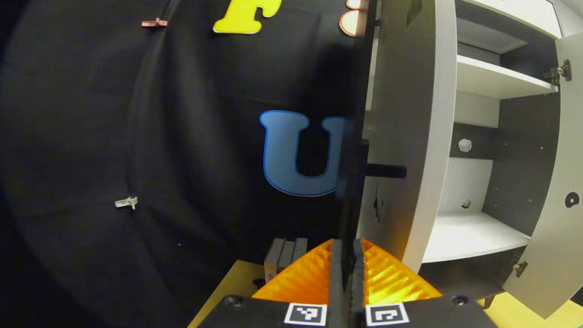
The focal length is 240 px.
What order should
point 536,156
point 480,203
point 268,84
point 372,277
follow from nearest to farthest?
point 372,277, point 536,156, point 480,203, point 268,84

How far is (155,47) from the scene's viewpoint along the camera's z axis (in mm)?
584

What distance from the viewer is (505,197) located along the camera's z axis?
33.8 cm

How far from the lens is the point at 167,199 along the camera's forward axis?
675 millimetres

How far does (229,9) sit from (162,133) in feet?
1.46

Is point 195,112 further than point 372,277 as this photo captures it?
Yes

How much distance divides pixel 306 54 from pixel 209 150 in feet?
1.24

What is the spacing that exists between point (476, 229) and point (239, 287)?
0.51 m

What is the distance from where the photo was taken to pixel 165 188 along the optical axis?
2.193ft

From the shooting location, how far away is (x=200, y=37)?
561 millimetres

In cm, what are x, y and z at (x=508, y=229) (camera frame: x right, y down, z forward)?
(39.0, 16.6, 29.6)

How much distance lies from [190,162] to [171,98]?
0.21 meters

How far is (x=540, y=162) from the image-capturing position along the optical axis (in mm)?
240

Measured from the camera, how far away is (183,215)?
0.68 metres

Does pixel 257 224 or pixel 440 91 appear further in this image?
pixel 257 224

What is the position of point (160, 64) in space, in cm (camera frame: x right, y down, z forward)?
(-42.2, -31.3, 59.4)

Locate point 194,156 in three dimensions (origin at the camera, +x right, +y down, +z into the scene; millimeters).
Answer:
(-270, -14, 628)

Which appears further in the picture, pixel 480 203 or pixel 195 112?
pixel 195 112

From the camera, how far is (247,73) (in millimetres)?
565

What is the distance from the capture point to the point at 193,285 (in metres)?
0.73

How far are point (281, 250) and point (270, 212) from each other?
217mm

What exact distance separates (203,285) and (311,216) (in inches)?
20.91

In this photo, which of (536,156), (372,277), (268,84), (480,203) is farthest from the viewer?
(268,84)
